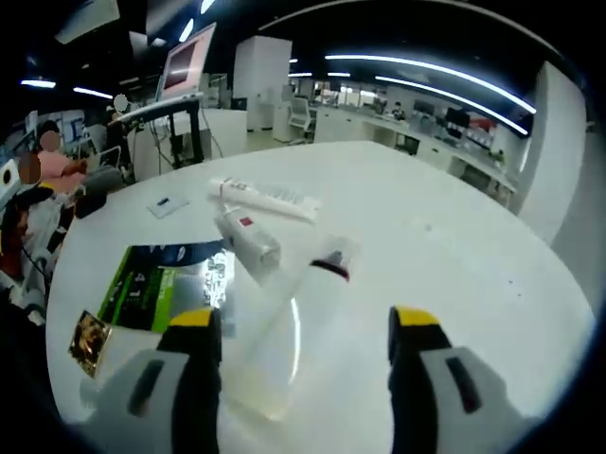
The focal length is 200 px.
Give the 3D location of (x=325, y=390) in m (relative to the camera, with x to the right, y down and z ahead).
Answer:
(0.017, 0.120, 0.106)

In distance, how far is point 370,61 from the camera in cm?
328.0

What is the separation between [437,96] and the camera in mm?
3139

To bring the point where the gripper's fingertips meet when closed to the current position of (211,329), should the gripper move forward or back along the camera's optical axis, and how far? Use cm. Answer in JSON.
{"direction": "back", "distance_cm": 4.7}

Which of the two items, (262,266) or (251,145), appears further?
(251,145)

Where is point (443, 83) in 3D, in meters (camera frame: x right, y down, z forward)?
(3.287, -3.258, 2.818)

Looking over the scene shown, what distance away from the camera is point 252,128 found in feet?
13.401

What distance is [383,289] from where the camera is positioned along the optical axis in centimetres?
18.7

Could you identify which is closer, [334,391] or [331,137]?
[334,391]

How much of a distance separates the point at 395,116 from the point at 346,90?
1.339 metres

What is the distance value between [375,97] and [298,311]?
5.042m

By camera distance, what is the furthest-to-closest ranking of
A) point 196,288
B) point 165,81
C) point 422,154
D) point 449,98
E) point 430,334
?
1. point 449,98
2. point 422,154
3. point 165,81
4. point 196,288
5. point 430,334

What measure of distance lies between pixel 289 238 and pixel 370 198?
0.643 ft

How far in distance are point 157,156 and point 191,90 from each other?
131.5 cm

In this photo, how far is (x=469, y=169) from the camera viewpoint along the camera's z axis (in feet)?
5.788

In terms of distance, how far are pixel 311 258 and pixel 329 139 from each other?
2.740 meters

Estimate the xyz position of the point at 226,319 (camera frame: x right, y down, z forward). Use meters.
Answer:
(-0.063, 0.080, 0.146)

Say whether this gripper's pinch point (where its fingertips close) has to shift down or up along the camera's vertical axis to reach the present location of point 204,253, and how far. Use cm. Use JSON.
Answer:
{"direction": "up", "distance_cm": 2.3}

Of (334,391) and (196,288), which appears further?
(196,288)

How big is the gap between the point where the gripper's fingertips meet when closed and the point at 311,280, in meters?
0.025

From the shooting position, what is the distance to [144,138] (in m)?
1.164

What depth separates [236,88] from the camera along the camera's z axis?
151.24 inches

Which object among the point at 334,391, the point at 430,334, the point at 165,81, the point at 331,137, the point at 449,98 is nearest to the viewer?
the point at 430,334

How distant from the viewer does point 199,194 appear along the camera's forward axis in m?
0.317

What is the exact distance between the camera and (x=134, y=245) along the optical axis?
19.5 cm

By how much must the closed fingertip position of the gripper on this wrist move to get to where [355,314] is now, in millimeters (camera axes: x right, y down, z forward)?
(38, 27, 35)

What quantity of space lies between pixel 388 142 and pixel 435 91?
2620mm
